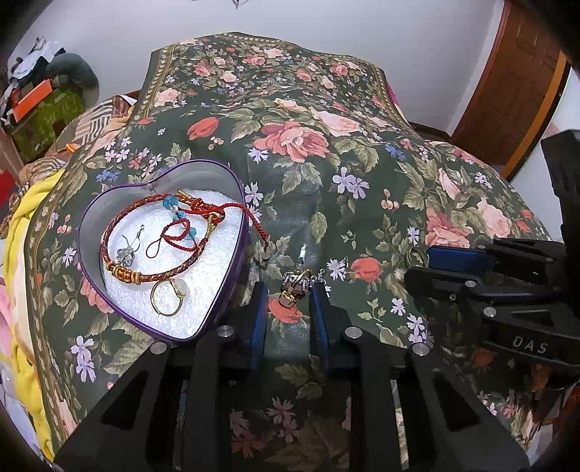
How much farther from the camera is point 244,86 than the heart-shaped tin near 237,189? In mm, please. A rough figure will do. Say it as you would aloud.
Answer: two hundred ninety-three millimetres
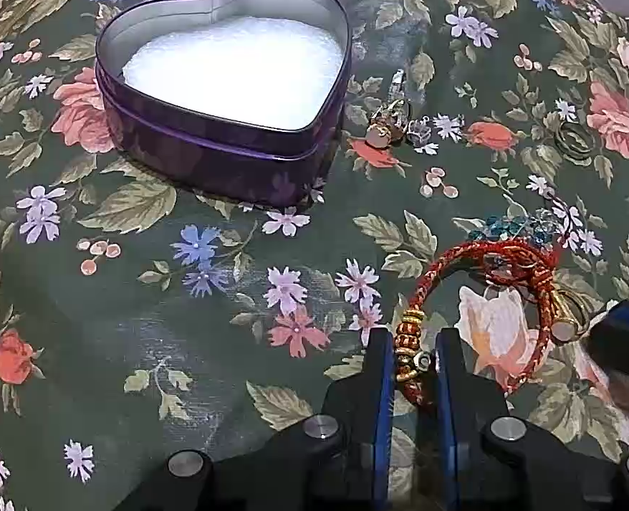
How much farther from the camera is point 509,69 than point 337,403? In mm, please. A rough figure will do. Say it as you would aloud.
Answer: one hundred one millimetres
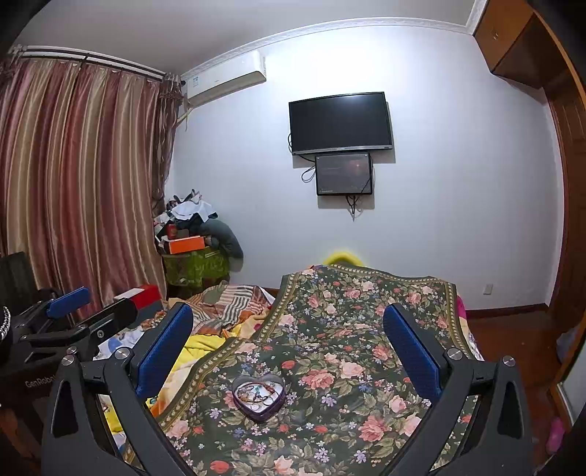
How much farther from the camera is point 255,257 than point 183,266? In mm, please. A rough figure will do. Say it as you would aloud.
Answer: two hundred seventy-seven millimetres
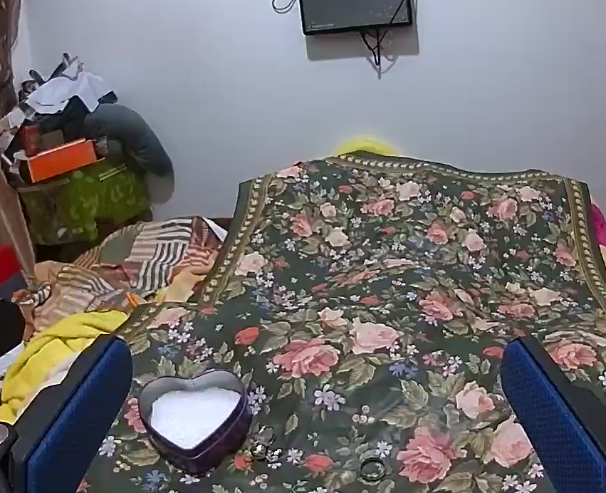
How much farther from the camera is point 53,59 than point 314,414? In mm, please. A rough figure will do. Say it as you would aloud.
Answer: one thousand four hundred sixty-one millimetres
